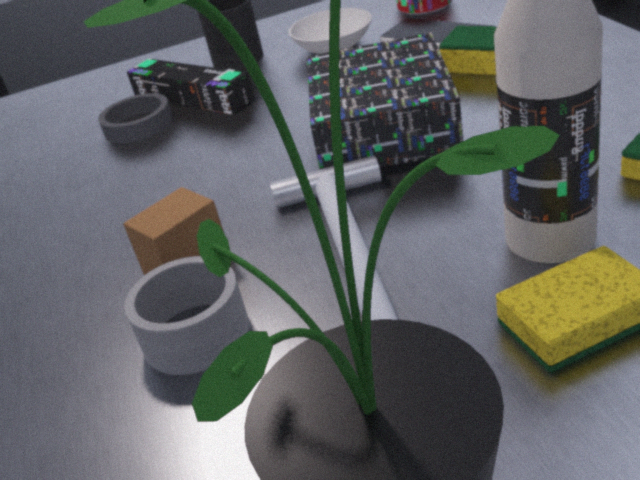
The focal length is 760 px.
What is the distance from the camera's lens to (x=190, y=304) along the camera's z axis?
66.8 centimetres

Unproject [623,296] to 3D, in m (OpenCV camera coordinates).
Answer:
(0.216, 0.040, 0.540)

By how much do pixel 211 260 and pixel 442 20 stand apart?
0.82m

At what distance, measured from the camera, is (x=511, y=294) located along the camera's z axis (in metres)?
0.56

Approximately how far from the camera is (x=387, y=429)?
37.0 cm

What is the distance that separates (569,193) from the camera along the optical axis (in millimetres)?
590

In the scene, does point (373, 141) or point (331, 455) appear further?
point (373, 141)

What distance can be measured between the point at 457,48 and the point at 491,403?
652mm

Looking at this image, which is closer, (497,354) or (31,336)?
(497,354)

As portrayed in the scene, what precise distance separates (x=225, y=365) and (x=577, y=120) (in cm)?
37.9

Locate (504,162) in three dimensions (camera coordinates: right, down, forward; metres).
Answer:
(0.063, -0.026, 0.259)

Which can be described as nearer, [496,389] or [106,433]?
[496,389]

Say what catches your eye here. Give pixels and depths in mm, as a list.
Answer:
- mug (243,27): 1076 mm
- sponge (573,307): 541 mm

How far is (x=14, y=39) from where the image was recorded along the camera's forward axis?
4085 millimetres

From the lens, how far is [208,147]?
0.92m

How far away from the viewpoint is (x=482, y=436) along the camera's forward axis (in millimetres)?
357

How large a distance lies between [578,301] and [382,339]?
19.4 centimetres

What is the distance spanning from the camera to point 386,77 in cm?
83.3
